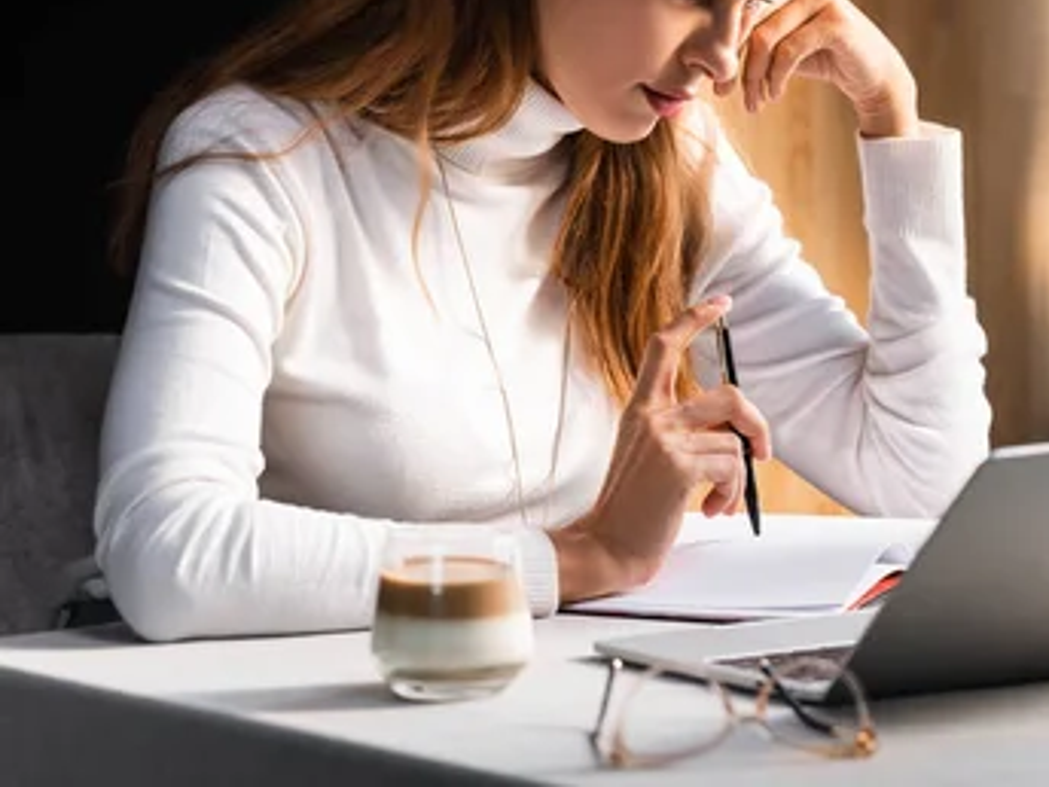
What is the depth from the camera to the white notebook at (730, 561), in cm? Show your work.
Edges: (571, 607), (931, 524)
Actual size across the line of sight ≈ 22.4 cm
Apparent size = sqrt((931 - 571)^2 + (607 - 524)^2) = 369 px
Focal length ≈ 4960 px
Depth = focal length * actual size / apparent size = 4960 * 22.4 / 369 = 301.1 cm
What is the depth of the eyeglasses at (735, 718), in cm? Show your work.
Edges: (589, 733), (877, 733)
Actual size across the line of sight ≈ 14.9 cm
Apparent size = 877 - 589 = 288 px
Depth = focal length * actual size / apparent size = 4960 * 14.9 / 288 = 256.6 cm
